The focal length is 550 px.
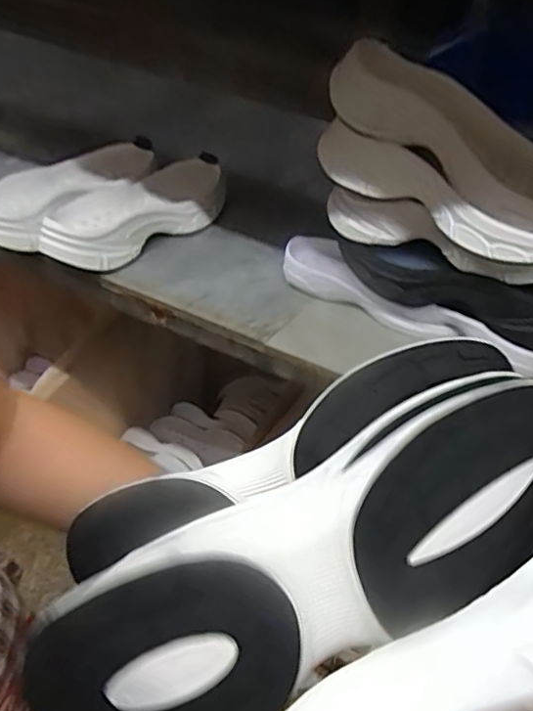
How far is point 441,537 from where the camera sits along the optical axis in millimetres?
251

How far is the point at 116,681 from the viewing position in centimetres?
21.7

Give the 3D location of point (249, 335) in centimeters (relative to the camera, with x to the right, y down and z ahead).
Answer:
(-1.1, -0.9, 66.5)

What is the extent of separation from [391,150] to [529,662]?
52.3cm

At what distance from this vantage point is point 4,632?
0.797ft

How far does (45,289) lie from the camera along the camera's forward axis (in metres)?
1.758

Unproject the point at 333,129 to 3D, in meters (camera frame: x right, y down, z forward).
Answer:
(0.078, -0.211, 0.633)

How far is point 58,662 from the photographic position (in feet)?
0.725

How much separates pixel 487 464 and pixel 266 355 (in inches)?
16.17

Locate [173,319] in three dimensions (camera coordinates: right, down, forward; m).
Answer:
(-0.101, -0.027, 0.726)

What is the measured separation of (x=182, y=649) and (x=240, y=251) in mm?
651

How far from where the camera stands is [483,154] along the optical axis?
56.2 cm

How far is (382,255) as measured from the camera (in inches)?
25.45

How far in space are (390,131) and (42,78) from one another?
145.9cm

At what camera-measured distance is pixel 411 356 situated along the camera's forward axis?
31.6cm

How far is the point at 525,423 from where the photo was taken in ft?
0.894
